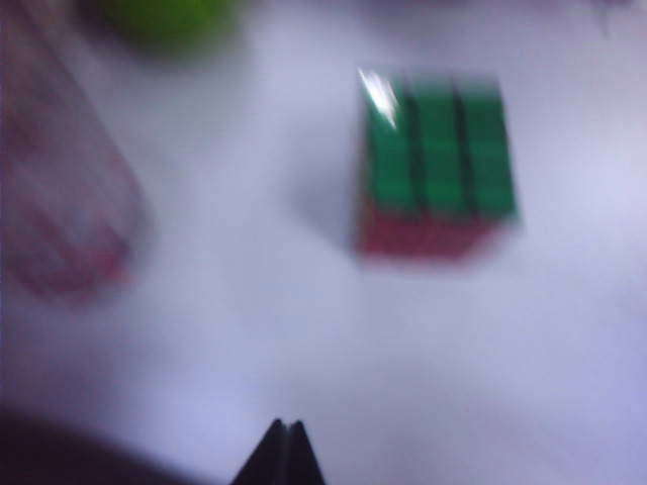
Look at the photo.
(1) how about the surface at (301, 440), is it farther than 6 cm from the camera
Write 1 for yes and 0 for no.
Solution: 1
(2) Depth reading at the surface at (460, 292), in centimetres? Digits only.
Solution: 21.7
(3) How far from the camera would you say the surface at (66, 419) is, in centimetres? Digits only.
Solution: 18.7
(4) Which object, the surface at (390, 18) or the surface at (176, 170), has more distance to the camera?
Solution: surface at (390, 18)
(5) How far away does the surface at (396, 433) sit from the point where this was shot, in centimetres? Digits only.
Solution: 19.3
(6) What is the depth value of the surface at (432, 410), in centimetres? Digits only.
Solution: 19.8
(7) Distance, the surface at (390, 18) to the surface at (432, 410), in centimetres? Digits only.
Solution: 21.6
